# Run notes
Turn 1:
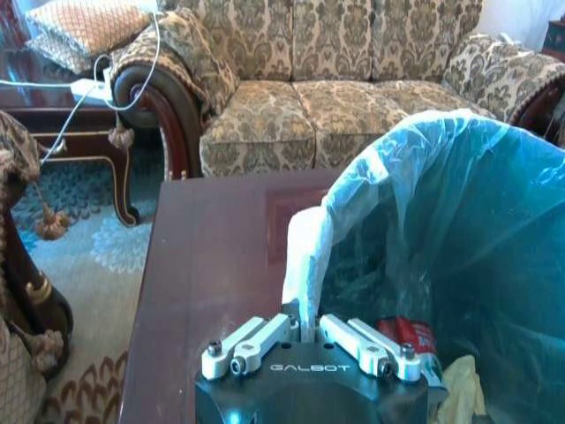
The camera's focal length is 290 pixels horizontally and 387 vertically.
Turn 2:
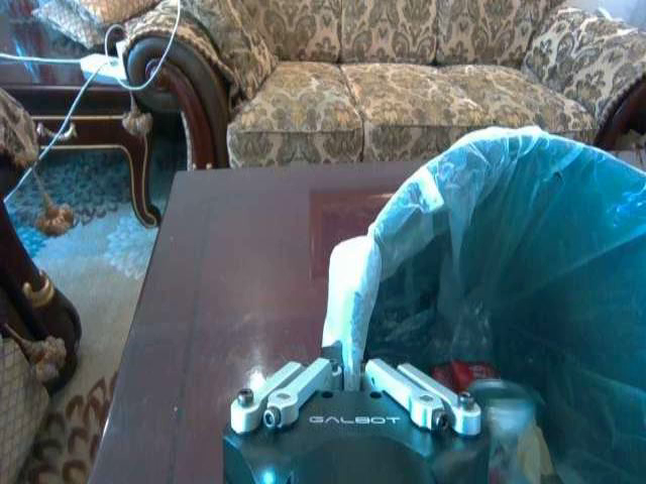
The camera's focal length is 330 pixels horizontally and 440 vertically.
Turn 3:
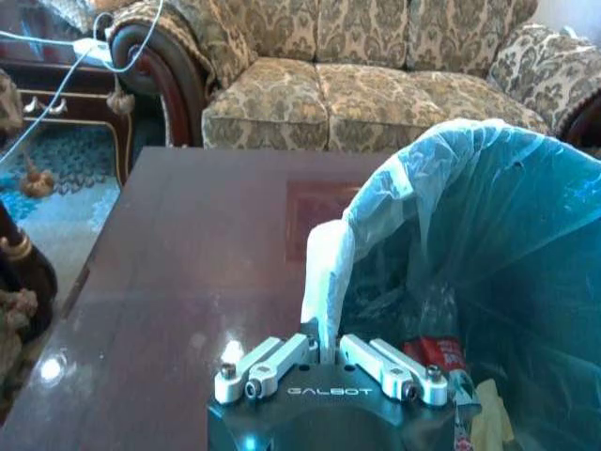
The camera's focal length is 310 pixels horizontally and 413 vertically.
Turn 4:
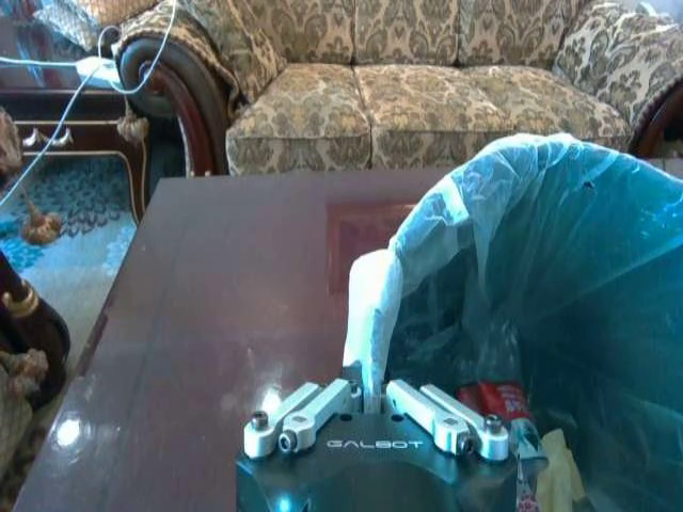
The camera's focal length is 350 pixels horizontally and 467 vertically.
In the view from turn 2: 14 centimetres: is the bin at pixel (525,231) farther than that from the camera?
Yes

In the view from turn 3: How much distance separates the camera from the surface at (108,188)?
149.4 centimetres

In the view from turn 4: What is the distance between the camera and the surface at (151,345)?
54.9 centimetres

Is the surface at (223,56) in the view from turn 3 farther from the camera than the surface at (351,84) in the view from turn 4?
No

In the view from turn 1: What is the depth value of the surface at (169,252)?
69.3 centimetres

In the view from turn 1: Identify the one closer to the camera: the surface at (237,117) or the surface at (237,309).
The surface at (237,309)

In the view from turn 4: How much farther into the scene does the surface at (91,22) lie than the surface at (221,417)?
81.7 centimetres

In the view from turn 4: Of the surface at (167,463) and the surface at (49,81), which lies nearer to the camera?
The surface at (167,463)

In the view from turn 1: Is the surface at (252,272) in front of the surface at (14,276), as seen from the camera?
Yes

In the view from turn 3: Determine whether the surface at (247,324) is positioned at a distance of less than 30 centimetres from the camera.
No

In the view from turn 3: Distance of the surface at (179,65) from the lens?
115.1 centimetres

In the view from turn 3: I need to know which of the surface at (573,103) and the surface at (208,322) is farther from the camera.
The surface at (573,103)

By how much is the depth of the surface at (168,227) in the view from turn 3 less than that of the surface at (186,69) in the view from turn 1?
57.0 centimetres

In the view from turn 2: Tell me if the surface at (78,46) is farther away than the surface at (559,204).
Yes

